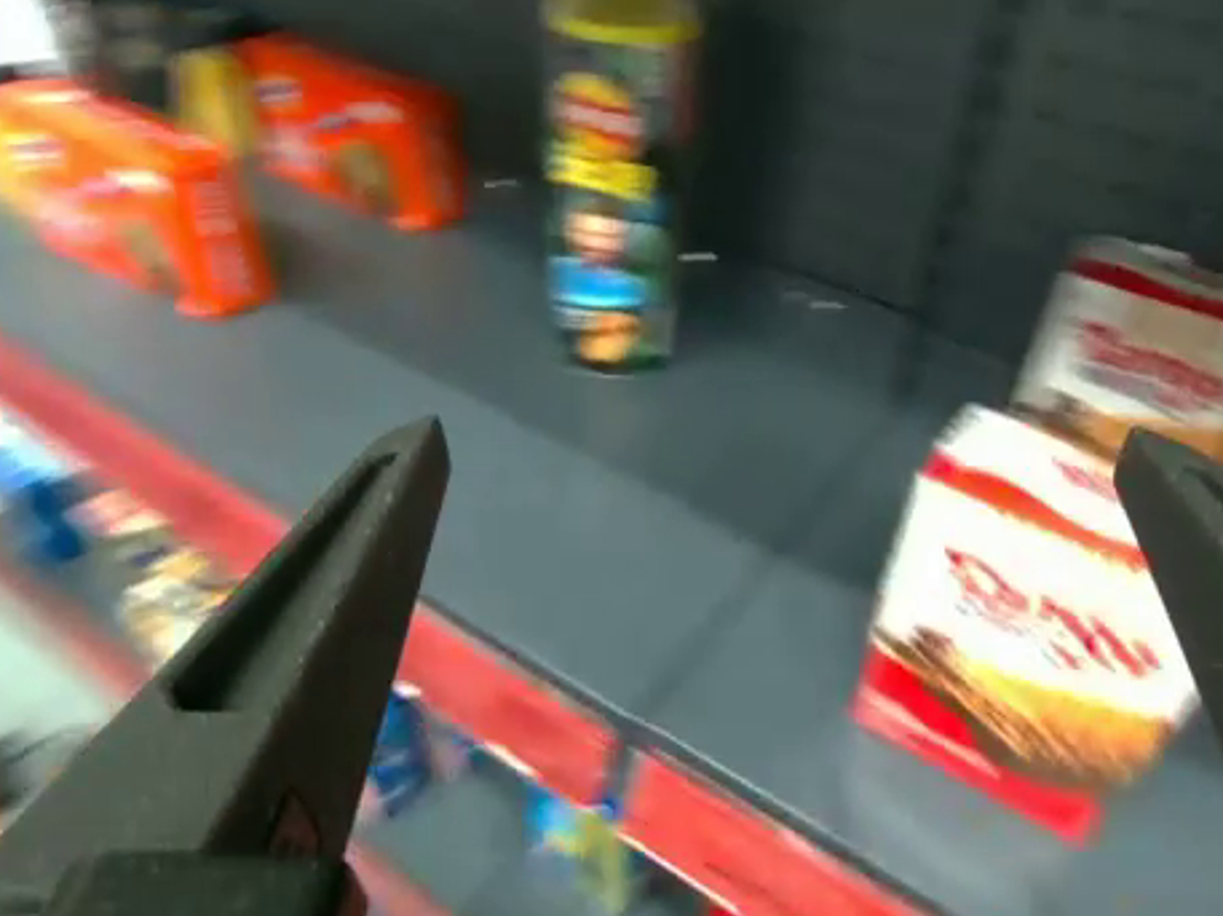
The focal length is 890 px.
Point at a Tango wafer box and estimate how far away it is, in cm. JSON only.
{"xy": [1026, 678], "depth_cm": 31.2}
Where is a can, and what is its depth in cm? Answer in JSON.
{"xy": [619, 52], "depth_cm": 41.4}
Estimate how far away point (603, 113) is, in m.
0.43
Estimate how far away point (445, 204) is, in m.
0.66
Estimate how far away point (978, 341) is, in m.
0.52
